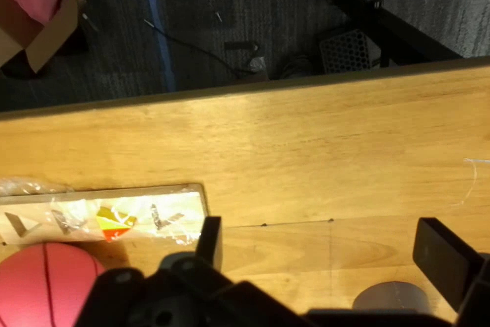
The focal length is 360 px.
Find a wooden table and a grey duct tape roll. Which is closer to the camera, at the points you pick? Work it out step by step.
Wooden table: pixel (304, 138), depth ~ 31.5 cm
Grey duct tape roll: pixel (390, 294), depth ~ 41.0 cm
Depths: 31.5 < 41.0
Closer: wooden table
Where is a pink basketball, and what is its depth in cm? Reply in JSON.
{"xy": [30, 298], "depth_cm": 31.7}
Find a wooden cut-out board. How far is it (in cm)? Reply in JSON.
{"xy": [91, 207], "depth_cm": 34.8}
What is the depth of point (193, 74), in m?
1.188
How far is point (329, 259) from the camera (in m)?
0.401
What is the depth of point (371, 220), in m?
0.367
